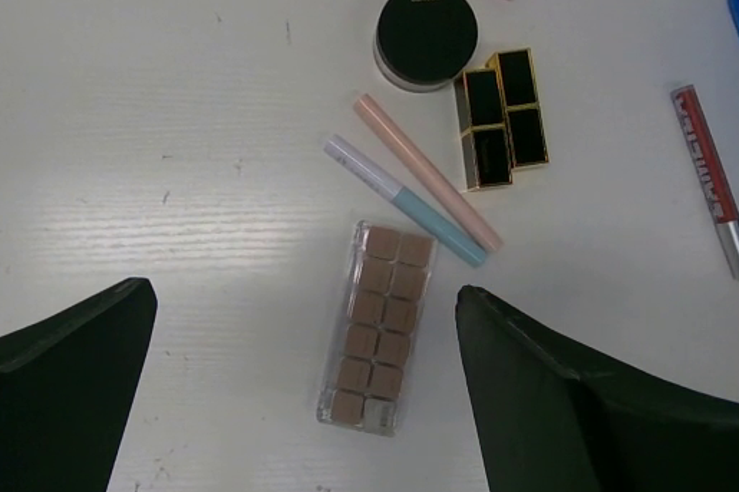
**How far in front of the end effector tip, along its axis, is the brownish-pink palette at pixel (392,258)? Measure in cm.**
12.9

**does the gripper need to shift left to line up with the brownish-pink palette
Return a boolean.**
False

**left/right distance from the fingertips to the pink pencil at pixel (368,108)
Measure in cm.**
right 3.2

